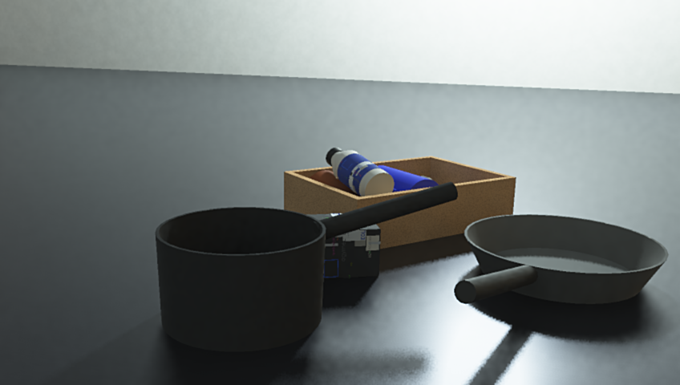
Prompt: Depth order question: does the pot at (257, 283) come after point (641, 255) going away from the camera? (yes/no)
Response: no

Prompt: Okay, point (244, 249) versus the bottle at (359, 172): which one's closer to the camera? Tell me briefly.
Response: Going with point (244, 249).

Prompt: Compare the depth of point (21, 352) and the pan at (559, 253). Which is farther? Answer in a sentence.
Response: The pan at (559, 253), it's more distant.

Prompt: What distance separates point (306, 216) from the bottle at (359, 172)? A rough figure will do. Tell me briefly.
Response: ~24 cm

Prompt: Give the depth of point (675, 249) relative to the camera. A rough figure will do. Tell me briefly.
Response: Looks like 98 cm.

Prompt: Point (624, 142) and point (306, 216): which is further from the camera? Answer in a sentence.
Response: Point (624, 142) is further.

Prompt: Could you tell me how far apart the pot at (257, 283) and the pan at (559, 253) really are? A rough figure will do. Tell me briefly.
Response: Approximately 48 cm.

